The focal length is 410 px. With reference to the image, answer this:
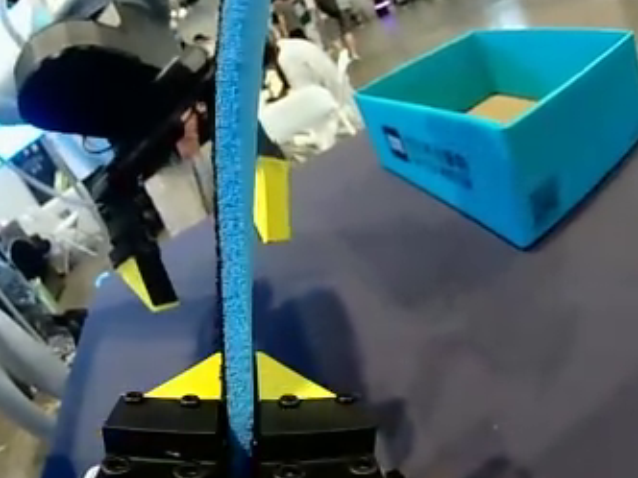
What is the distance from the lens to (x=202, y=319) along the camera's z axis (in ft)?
1.825

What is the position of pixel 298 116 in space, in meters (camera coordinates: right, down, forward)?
(-0.073, -0.498, 1.592)

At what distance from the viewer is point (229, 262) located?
76mm

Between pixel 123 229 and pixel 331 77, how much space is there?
1958 millimetres

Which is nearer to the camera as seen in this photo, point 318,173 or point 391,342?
point 391,342

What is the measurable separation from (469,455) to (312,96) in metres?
1.526

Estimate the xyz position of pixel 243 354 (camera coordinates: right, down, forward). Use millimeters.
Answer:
(-15, 24, 82)

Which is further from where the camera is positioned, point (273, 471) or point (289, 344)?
point (289, 344)

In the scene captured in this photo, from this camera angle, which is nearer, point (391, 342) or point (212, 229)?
point (391, 342)

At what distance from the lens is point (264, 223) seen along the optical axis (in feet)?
0.618

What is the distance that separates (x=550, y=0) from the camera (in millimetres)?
3894

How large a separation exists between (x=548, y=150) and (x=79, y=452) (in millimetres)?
638

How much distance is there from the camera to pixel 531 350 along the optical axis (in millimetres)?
306

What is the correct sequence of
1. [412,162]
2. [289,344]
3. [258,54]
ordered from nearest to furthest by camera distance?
[258,54], [289,344], [412,162]

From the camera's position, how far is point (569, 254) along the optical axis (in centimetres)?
36.1

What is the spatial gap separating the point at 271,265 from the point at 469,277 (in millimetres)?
300

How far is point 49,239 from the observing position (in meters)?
3.379

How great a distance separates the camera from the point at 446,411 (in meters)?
0.300

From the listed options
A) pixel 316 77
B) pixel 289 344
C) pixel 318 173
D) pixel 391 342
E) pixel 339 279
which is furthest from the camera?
pixel 316 77

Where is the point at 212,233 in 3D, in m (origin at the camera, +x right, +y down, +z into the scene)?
(-0.214, -0.011, 0.796)

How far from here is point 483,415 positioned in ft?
0.922

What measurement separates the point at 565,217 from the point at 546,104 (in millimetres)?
136

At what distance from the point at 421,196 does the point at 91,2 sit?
1.594ft
